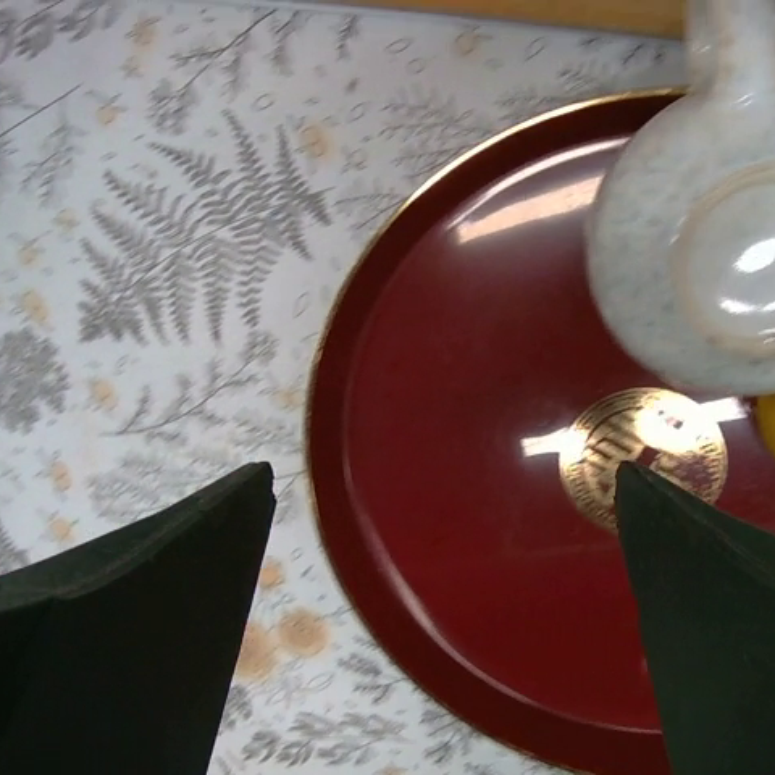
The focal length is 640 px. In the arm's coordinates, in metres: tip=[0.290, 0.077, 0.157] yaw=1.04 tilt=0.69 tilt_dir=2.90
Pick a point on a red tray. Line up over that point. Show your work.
Red tray: pixel (477, 402)
Spot straight below the gripper: (518, 370)
Error right in the image ≈ -0.018 m
Error up in the image ≈ -0.016 m
Image right, in the arm's axes = (cos(yaw), sin(yaw)) = (cos(1.04), sin(1.04)) = (0.506, 0.862)
Image up, in the arm's axes = (-sin(yaw), cos(yaw)) = (-0.862, 0.506)
Move = error right × image right + error up × image up = -0.018 × (0.506, 0.862) + (-0.016) × (-0.862, 0.506) = (0.005, -0.024) m
New position = tip + move = (0.290, 0.077) + (0.005, -0.024) = (0.295, 0.053) m
Length of the move = √(0.005² + (-0.024)²) = 0.025 m
Already lined up (within 0.02 m)? 0.025 ≥ 0.02, so no
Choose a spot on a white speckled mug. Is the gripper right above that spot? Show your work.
White speckled mug: pixel (758, 234)
Spot straight below the gripper: (518, 370)
Error right in the image ≈ 0.073 m
Error up in the image ≈ 0.056 m
Image right, in the arm's axes = (cos(yaw), sin(yaw)) = (cos(1.04), sin(1.04)) = (0.506, 0.862)
Image up, in the arm's axes = (-sin(yaw), cos(yaw)) = (-0.862, 0.506)
Move = error right × image right + error up × image up = 0.073 × (0.506, 0.862) + 0.056 × (-0.862, 0.506) = (-0.011, 0.091) m
New position = tip + move = (0.290, 0.077) + (-0.011, 0.091) = (0.279, 0.168) m
Length of the move = √((-0.011)² + 0.091²) = 0.092 m
Lined up (within 0.02 m)? 0.092 ≥ 0.02, so no
